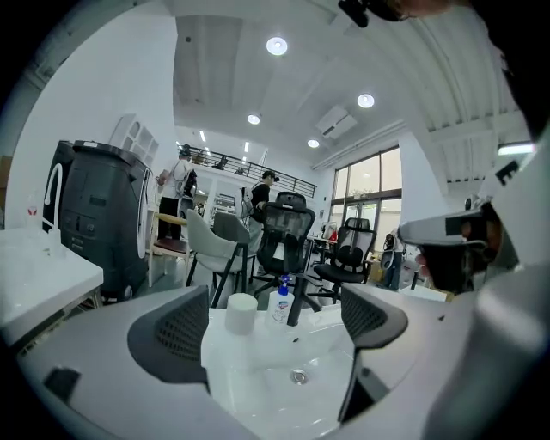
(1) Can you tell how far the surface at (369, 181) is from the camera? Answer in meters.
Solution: 4.20 m
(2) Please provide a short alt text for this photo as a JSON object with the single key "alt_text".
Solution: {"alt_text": "Fisheye view of a bright white workspace with a sink in the foreground, office chairs behind it and people standing in the background."}
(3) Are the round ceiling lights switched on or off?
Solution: The round ceiling lights are switched on.
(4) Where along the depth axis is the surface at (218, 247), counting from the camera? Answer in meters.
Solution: 0.77 m
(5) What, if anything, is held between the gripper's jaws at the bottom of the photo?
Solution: Nothing
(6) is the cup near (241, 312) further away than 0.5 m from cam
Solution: no
